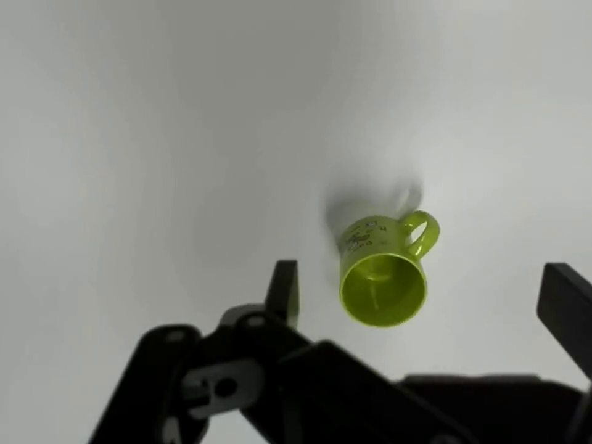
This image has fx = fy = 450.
> Give me the range from the camera to the lime-green mug at (382, 271). [inches] Tell me briefly.
Around 20.3 inches.
> Let me know the depth of point (6, 364). [inches] Tell me briefly.
Looks like 24.6 inches.
> depth from camera for point (465, 301)
[inches] Tell me briefly.
About 21.0 inches.
> How far is point (300, 351) from me, looking through this camera? [inches] Tell me briefly.
Looks like 3.9 inches.
> I need to know which is nearer the camera, point (417, 108) or point (217, 289). Tell me briefly.
point (417, 108)
> Depth of point (251, 134) from the viewer? [inches] Tell me briefly.
It's about 18.7 inches away.
